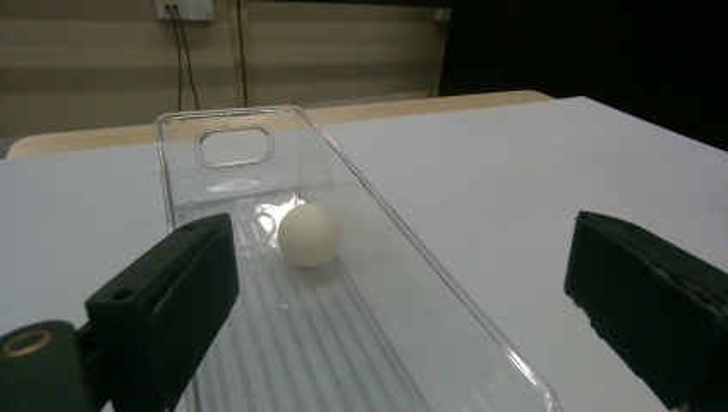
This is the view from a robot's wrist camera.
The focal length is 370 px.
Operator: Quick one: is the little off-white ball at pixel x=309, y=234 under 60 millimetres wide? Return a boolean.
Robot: true
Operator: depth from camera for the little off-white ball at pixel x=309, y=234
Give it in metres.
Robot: 0.240
